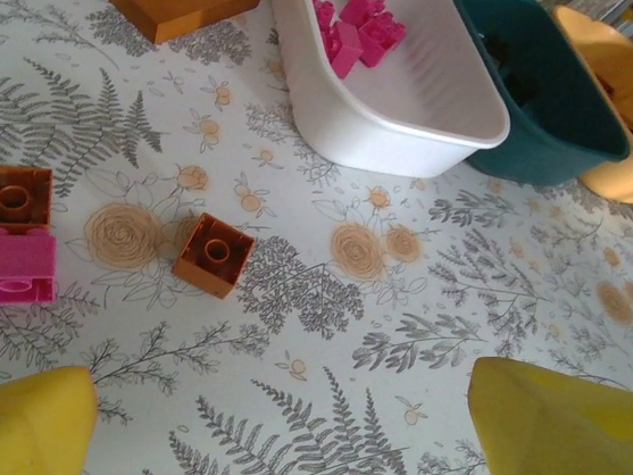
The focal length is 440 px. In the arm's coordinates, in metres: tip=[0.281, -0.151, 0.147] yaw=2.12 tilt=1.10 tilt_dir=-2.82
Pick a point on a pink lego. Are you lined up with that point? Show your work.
Pink lego: at (11, 268)
Spot straight below the gripper: (161, 454)
Gap right in the image ≈ -0.075 m
Gap up in the image ≈ 0.059 m
Image right, in the arm's axes = (cos(yaw), sin(yaw)) = (cos(2.12), sin(2.12)) = (-0.522, 0.853)
Image up, in the arm's axes = (-sin(yaw), cos(yaw)) = (-0.853, -0.522)
Move = gap right * image right + gap up * image up = -0.075 * (-0.522, 0.853) + 0.059 * (-0.853, -0.522) = (-0.011, -0.095) m
Target = tip + move = (0.281, -0.151) + (-0.011, -0.095) = (0.270, -0.246) m
Length of the move = sqrt((-0.011)^2 + (-0.095)^2) = 0.096 m
Lined up (within 0.02 m)? 0.096 >= 0.02, so no
